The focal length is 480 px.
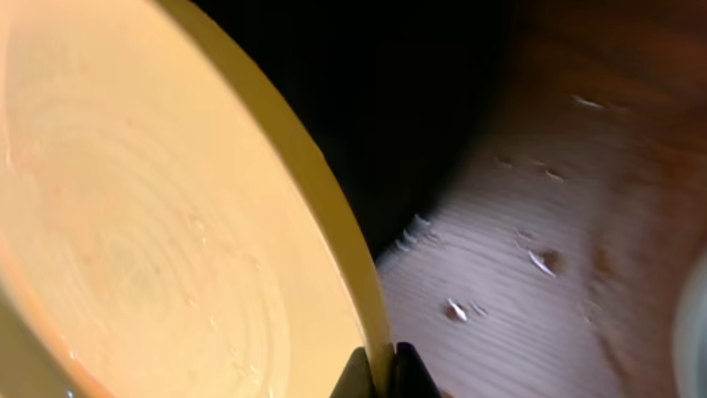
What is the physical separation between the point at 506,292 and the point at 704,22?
13.5 centimetres

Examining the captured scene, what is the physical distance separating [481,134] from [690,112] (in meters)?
0.078

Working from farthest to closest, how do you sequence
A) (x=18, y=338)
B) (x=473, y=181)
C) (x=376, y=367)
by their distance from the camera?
(x=473, y=181) > (x=18, y=338) > (x=376, y=367)

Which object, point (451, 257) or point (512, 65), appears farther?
point (451, 257)

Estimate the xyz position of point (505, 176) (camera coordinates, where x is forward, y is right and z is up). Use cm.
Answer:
(21.2, 6.8, 1.0)

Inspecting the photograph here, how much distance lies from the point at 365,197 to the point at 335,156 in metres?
0.027

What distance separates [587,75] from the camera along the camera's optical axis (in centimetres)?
18.3

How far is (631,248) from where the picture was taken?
0.632 feet

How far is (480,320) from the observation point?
0.240 meters

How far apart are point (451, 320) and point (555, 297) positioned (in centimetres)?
5.7

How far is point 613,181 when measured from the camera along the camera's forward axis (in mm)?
189

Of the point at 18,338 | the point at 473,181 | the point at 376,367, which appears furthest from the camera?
the point at 473,181

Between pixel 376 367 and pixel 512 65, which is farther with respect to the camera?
pixel 512 65

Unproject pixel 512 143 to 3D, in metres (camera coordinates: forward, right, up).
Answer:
(0.205, 0.069, 0.024)

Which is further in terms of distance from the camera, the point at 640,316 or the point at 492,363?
the point at 492,363

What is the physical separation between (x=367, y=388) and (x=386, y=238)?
18.2cm

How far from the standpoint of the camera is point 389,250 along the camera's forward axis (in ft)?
0.838

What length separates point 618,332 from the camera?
0.206 metres

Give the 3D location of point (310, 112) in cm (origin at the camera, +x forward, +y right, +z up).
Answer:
(25.4, -2.3, 4.6)

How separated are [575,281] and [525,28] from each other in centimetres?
11.1

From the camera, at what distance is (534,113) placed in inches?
7.75

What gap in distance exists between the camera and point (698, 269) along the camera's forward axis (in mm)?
182

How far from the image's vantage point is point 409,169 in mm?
234
